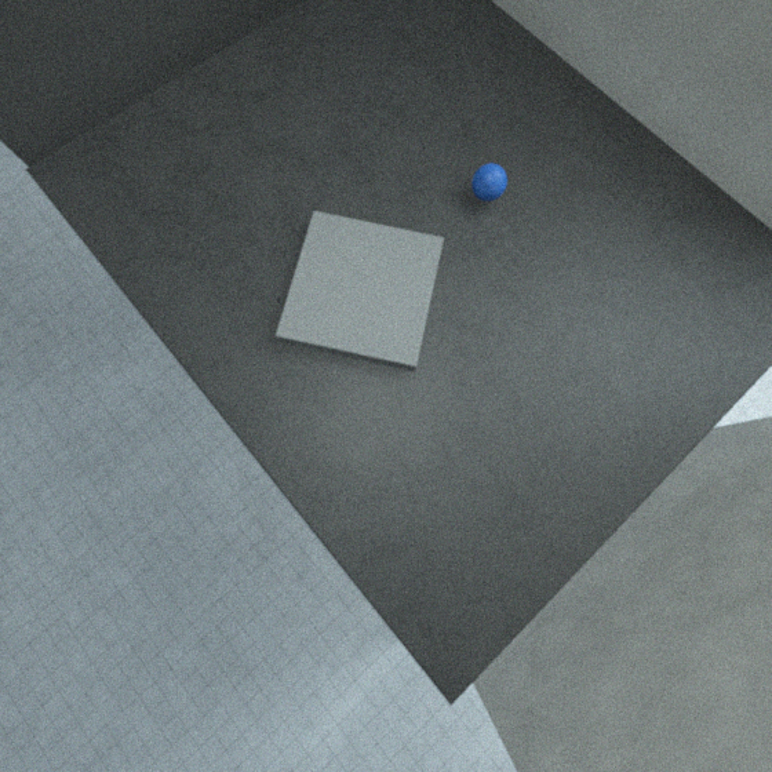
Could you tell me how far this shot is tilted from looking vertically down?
14 deg
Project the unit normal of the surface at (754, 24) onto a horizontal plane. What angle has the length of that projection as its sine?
90 deg
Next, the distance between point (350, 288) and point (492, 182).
0.201 meters
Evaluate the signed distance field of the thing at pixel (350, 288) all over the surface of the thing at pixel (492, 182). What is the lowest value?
0.071 meters
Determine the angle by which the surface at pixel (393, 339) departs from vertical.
90 deg
